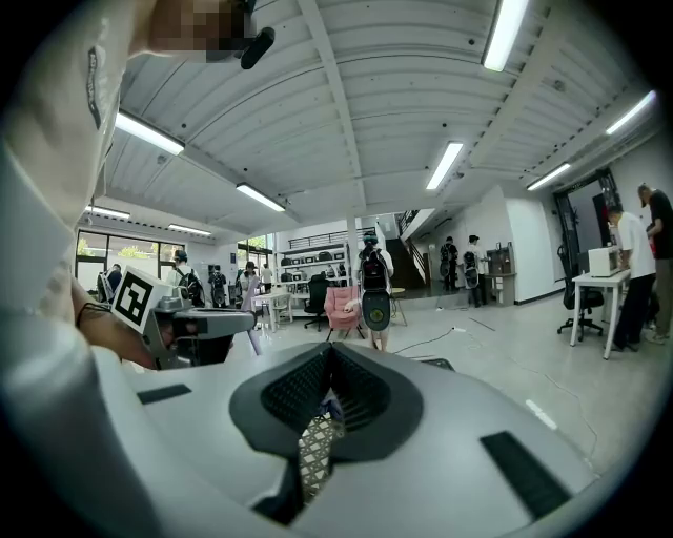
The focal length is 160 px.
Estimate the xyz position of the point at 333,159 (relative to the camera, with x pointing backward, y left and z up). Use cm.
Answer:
(-218.3, 3.9, 166.7)

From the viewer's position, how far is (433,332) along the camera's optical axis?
7.505 ft

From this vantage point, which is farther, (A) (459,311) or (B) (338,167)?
(A) (459,311)

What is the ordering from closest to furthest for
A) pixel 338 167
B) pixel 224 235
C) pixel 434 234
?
1. pixel 338 167
2. pixel 224 235
3. pixel 434 234

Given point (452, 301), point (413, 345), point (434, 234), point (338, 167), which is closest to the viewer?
point (413, 345)

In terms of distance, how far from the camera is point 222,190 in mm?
2468

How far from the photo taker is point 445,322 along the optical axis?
2590 mm

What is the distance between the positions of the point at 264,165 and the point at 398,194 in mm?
2919

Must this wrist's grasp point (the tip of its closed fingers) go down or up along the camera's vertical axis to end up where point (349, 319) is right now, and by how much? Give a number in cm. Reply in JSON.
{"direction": "down", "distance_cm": 79.6}

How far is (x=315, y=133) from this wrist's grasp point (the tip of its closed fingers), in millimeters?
2345

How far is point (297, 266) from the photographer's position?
13.186ft

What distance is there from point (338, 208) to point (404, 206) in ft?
5.688

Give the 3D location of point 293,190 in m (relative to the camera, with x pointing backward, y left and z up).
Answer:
(-2.990, 0.861, 1.549)

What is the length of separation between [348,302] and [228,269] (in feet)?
15.896

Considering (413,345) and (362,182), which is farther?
(362,182)

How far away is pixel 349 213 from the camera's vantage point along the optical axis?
13.330 ft

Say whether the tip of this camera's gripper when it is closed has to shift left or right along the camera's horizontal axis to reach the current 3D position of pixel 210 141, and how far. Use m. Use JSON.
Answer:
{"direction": "left", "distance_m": 1.576}

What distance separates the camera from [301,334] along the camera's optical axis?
2876mm

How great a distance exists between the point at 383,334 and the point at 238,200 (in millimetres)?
3648

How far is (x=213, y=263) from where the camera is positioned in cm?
480.8

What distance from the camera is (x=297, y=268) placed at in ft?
13.641

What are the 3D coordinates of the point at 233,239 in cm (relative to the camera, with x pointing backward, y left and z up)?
(-476.1, 343.2, 93.7)

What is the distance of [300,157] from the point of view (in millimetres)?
2058

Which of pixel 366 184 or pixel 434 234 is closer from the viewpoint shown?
pixel 366 184

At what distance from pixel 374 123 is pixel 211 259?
6010 millimetres

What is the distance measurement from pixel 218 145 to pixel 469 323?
4.753 meters

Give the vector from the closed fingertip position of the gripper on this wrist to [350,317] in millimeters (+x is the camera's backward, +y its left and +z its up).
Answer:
(-2349, -234, -759)
